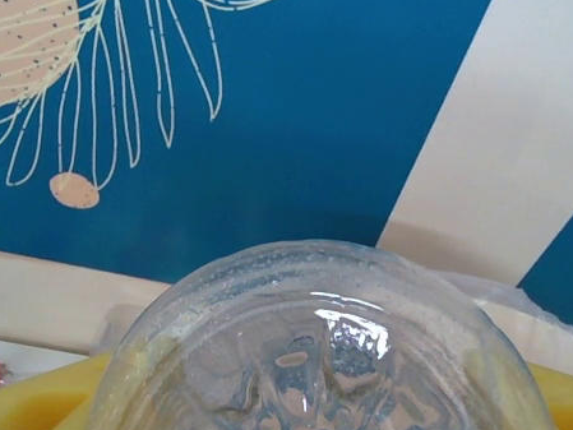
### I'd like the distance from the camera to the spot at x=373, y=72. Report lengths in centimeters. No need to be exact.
29

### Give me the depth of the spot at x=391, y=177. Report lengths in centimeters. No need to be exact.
34

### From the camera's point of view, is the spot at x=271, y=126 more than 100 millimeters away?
Yep.

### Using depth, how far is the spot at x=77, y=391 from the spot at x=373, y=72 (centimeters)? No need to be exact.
25

